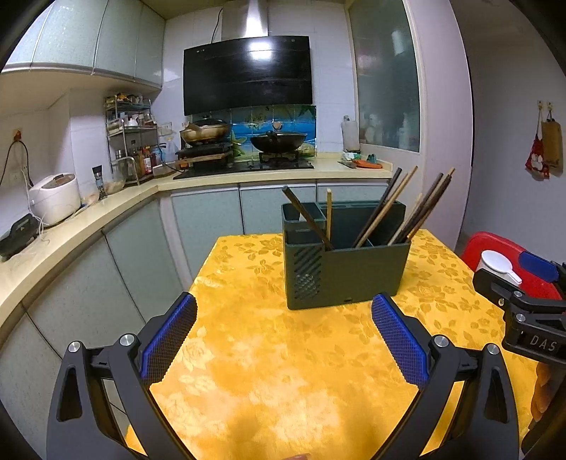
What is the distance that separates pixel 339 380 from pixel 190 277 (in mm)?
1171

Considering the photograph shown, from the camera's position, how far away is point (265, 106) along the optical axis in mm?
1300

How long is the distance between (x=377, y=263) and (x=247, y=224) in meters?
0.824

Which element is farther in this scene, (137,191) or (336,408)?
(137,191)

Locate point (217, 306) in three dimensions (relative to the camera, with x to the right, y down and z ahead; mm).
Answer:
(-118, 128, 367)

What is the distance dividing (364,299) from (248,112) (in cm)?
140.2

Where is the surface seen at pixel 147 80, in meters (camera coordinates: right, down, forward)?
(-0.890, -1.017, 0.955)

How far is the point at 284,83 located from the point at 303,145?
1.513ft

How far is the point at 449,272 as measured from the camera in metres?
0.396

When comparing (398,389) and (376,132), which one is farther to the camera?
(376,132)

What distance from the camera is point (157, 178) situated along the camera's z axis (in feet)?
3.872

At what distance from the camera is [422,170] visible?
0.709 metres

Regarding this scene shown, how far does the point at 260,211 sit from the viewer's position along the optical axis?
3.429 feet

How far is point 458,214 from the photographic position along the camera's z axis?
2.562 feet

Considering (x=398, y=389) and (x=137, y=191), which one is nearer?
(x=398, y=389)

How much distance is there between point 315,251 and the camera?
1.000 feet

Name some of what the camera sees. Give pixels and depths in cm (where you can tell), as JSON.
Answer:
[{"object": "dark green utensil holder", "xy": [348, 264], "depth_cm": 31.7}, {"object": "rice cooker", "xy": [55, 197]}, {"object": "yellow flowered tablecloth", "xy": [268, 371], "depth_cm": 24.8}]

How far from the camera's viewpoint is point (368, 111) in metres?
1.145
